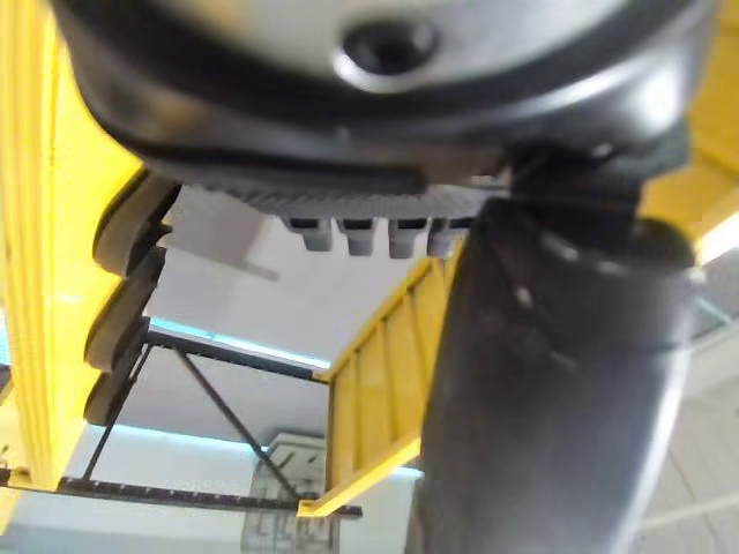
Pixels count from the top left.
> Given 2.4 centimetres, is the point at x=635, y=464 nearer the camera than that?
No.
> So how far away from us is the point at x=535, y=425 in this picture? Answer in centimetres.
5.3 centimetres.
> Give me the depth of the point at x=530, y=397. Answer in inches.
2.1 inches.
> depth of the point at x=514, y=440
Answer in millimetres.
55 millimetres.
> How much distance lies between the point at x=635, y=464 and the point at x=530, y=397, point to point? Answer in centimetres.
1.8 centimetres.
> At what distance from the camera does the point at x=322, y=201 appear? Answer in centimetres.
7.0 centimetres.
